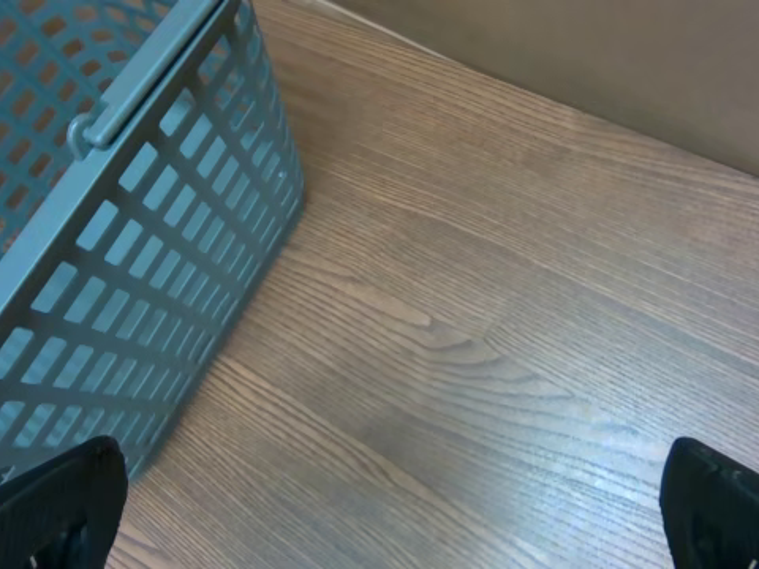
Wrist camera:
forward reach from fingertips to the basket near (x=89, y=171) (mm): 151
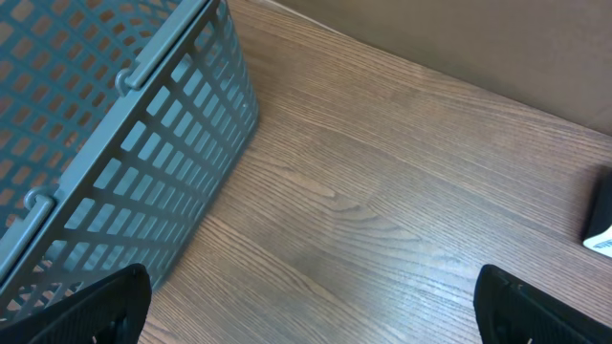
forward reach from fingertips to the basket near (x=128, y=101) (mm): 154
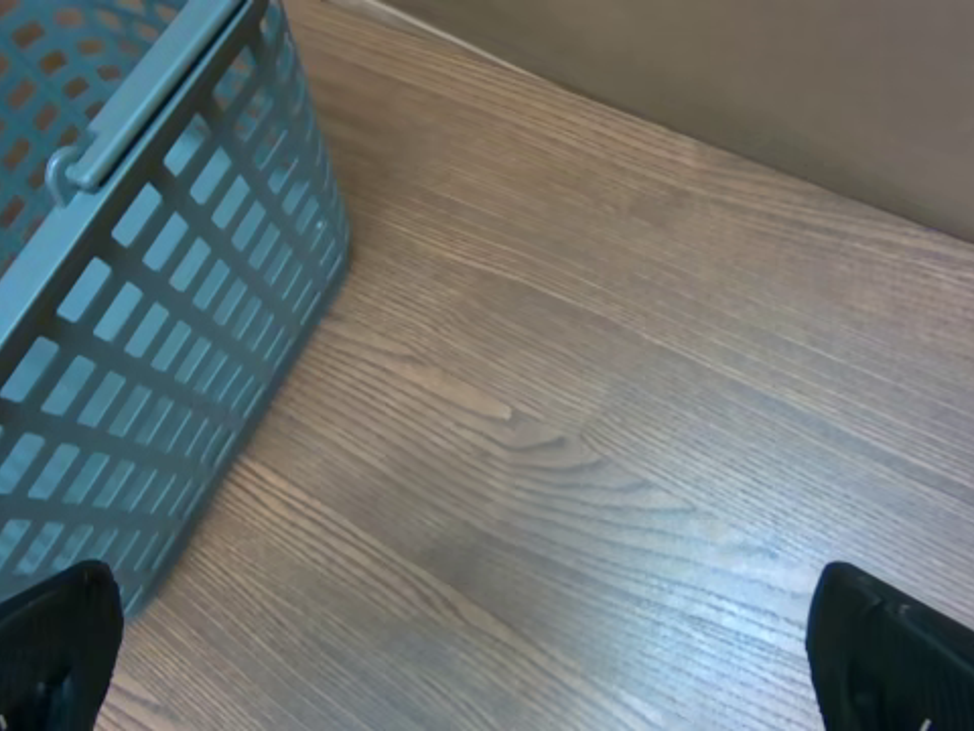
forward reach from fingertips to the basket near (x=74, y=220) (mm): 150
